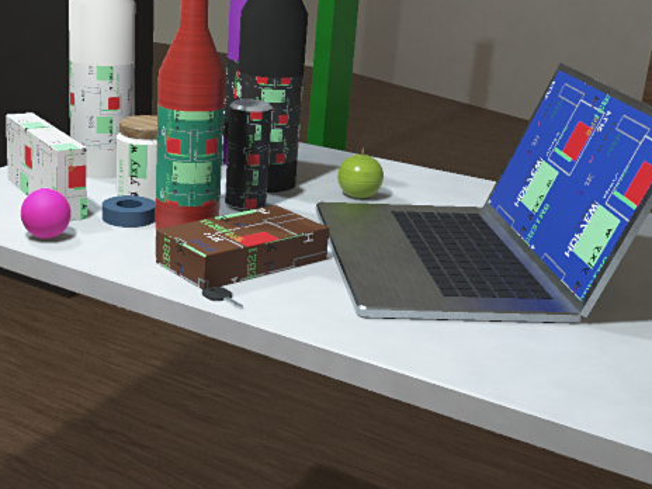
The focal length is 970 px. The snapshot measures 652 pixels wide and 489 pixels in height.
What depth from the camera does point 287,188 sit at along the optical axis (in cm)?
132.3

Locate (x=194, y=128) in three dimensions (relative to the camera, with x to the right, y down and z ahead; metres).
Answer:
(-0.146, -0.129, 1.071)

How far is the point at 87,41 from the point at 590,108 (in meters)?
0.626

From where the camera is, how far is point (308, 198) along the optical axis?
1297 mm

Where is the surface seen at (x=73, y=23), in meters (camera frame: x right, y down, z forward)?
(-0.330, -0.291, 1.249)

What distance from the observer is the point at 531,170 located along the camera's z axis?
119.1 cm

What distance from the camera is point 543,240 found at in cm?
110.1

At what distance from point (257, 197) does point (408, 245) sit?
0.213m

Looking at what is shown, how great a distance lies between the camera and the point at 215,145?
109.5 cm

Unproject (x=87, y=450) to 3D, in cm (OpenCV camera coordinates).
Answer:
(-46.8, 40.6, 187.9)

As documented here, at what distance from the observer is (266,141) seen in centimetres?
120.4

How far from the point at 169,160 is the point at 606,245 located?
0.470m

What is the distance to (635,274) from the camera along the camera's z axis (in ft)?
3.701

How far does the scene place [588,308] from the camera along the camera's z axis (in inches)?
38.50

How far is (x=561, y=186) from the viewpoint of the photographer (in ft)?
3.639

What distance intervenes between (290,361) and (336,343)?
0.049 metres
